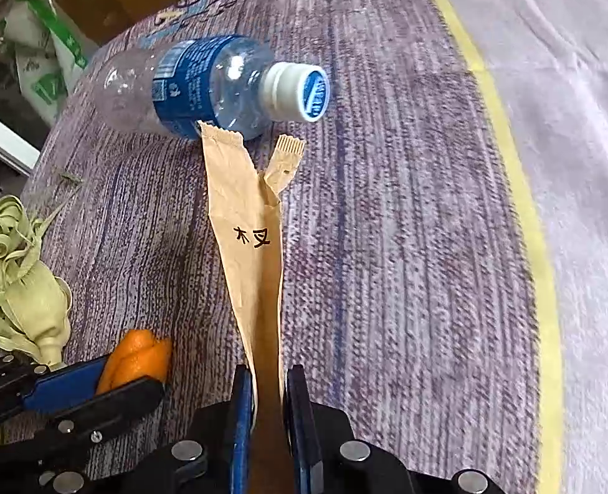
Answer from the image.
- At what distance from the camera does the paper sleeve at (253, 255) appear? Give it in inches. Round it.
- It's roughly 5in from the lens.
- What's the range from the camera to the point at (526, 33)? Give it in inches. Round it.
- Roughly 8in from the viewpoint.
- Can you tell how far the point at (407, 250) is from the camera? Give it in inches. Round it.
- 6in from the camera.
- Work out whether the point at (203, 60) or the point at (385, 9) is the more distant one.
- The point at (385, 9) lies farther out.
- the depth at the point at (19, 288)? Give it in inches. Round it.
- Depth: 7in.
